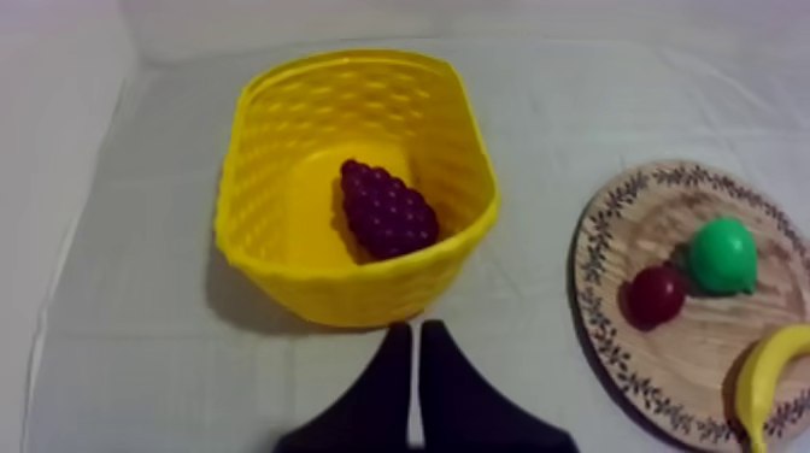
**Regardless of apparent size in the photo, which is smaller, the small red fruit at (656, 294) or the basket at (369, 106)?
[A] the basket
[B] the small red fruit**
[B]

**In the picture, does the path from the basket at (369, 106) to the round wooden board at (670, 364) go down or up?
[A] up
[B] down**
[B]

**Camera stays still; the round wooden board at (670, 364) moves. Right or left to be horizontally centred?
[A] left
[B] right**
[A]

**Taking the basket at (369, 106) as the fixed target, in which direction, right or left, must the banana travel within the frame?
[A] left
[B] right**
[A]

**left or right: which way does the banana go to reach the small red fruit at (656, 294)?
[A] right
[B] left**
[B]

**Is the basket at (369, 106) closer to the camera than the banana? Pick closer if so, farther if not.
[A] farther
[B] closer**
[A]

